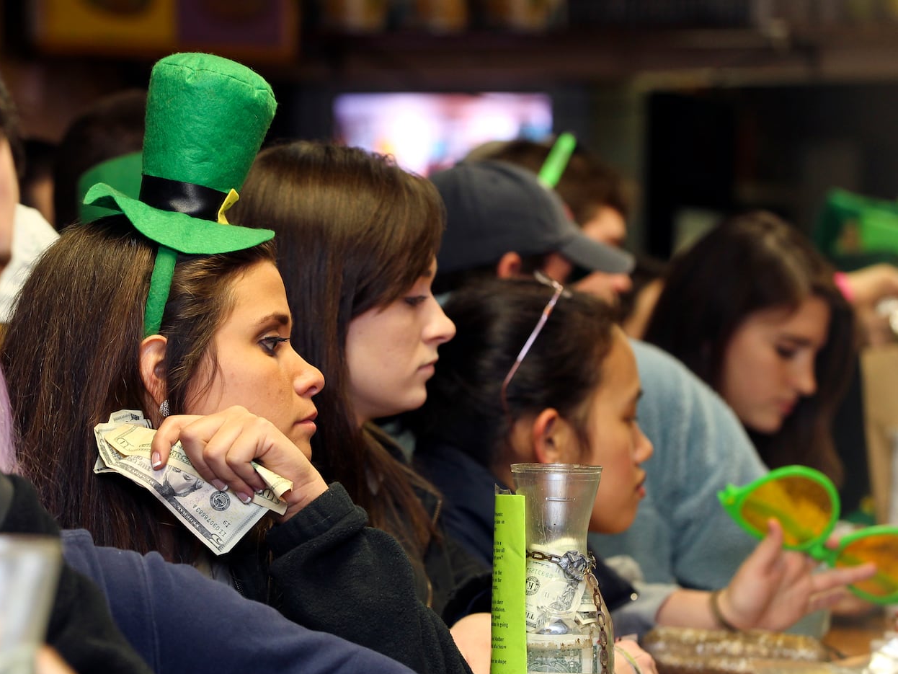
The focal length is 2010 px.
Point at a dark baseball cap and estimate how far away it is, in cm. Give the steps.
Position in the image: (512, 221)
Opposite edges: (429, 179), (633, 259)
Size in pixels = √((633 − 429)² + (259 − 179)²) = 219 px
Real size ≈ 23.0 cm
Distance from the camera = focal length × real size ÷ size in pixels = 2010 × 23.0 ÷ 219 = 211.1 cm
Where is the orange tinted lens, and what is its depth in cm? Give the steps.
Position in the image: (790, 508)
Opposite edges: (742, 503), (831, 512)
Size in pixels = √((831 − 742)² + (512 − 503)²) = 89 px
Real size ≈ 8.1 cm
Distance from the camera = focal length × real size ÷ size in pixels = 2010 × 8.1 ÷ 89 = 182.9 cm
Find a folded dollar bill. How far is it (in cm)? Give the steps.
Position in the image: (184, 482)
Opposite edges: (93, 431), (256, 522)
Size in pixels = √((256 − 93)² + (522 − 431)²) = 187 px
Real size ≈ 12.8 cm
Distance from the camera = focal length × real size ÷ size in pixels = 2010 × 12.8 ÷ 187 = 137.6 cm
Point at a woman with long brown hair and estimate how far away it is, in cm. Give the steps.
Position in the image: (368, 338)
Opposite edges: (319, 146), (462, 646)
Size in pixels = √((462 − 319)² + (646 − 146)²) = 520 px
Real size ≈ 43.8 cm
Distance from the camera = focal length × real size ÷ size in pixels = 2010 × 43.8 ÷ 520 = 169.3 cm
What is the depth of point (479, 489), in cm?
179.7
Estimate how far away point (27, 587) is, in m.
0.971
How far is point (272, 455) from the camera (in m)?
1.378
